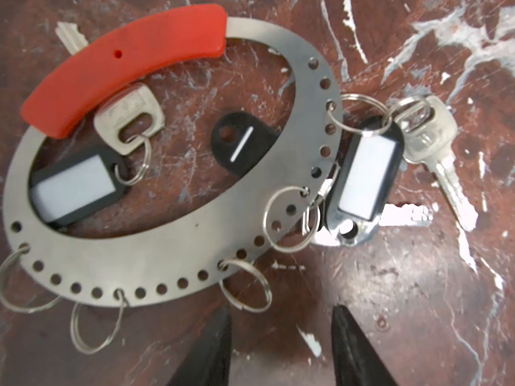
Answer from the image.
> The outer key at x=430, y=144 — how far ahead of the fingertips along the approach axis? Round it.
0.04 m
> Along the approach axis, how far is the bright blade at x=409, y=214 ahead of the jaws? Round it.
0.03 m
> Give the lateral move that would center the gripper on the bright blade at x=409, y=214.
A. 0.05 m to the left
B. 0.05 m to the right
B
> How far are you from the inner key at x=128, y=119? Measure from the fingertips.
A. 0.14 m
B. 0.09 m
B
> Give me the side offset to the outer key at x=430, y=144, measured from the fingertips.
A. 0.06 m to the right
B. 0.06 m to the left
A
